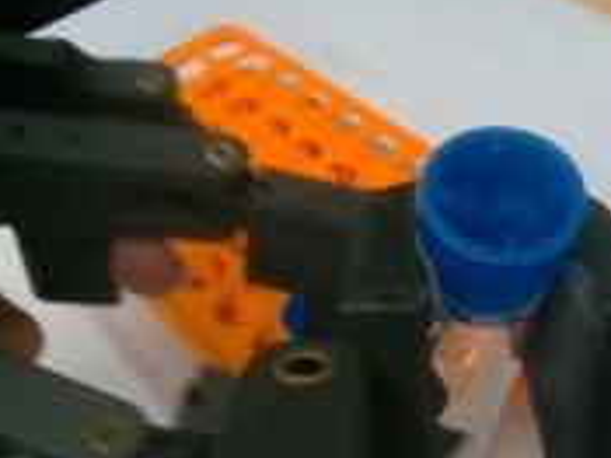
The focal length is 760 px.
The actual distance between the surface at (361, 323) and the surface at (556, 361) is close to 2.4 cm.
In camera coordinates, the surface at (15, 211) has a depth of 14.2 cm.
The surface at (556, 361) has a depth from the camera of 8.2 cm.
